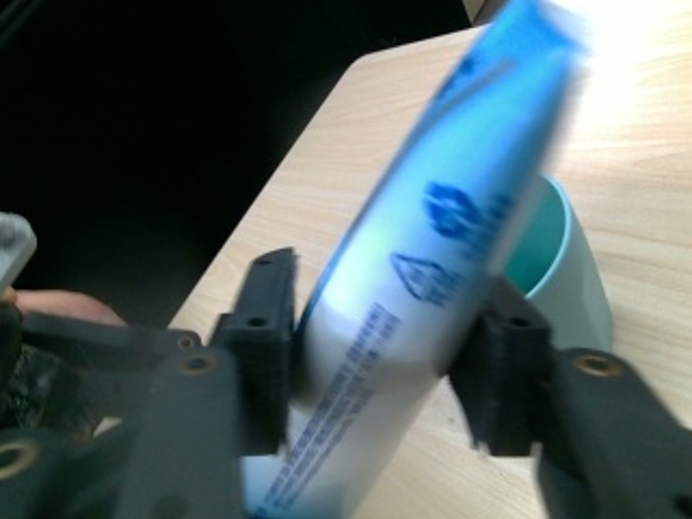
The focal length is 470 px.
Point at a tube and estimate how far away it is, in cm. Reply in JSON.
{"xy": [420, 256], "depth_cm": 7.1}
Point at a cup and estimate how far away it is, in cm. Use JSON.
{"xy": [569, 310], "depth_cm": 17.9}
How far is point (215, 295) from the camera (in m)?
0.528
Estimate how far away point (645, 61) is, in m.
0.322
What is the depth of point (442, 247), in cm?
7.0
